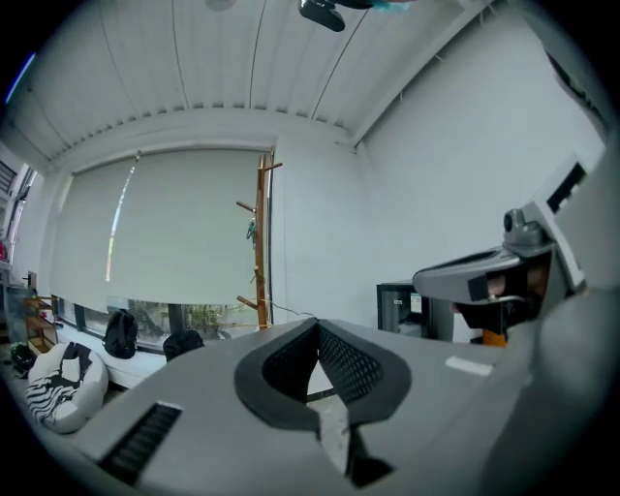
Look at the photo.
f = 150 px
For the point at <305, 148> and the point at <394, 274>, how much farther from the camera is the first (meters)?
0.21 metres.
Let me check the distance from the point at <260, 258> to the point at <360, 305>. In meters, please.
1.09 metres.
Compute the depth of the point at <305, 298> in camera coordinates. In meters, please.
1.13 metres.
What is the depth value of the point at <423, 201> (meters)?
0.97 metres.
